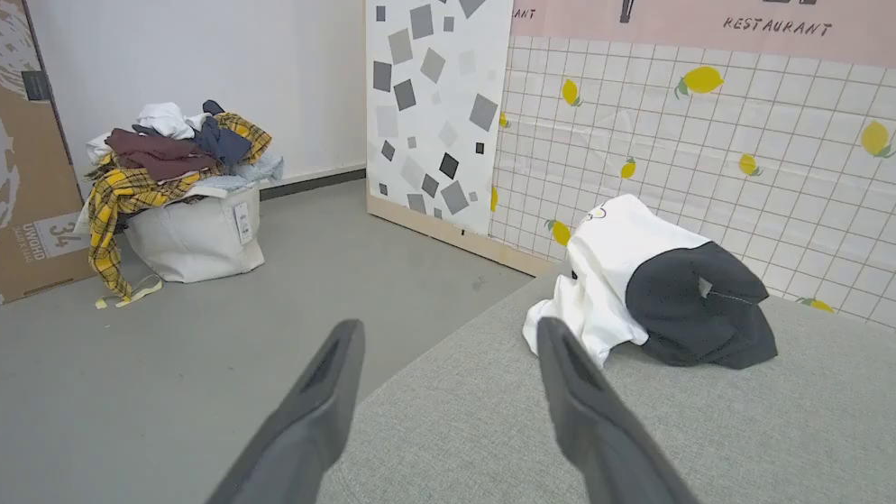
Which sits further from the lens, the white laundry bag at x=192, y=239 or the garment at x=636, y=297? white laundry bag
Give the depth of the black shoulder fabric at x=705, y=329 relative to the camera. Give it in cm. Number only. 35.3
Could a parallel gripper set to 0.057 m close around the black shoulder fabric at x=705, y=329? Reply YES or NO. NO
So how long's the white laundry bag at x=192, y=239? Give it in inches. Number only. 13.6
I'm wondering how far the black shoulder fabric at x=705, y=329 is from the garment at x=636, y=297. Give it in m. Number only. 0.064
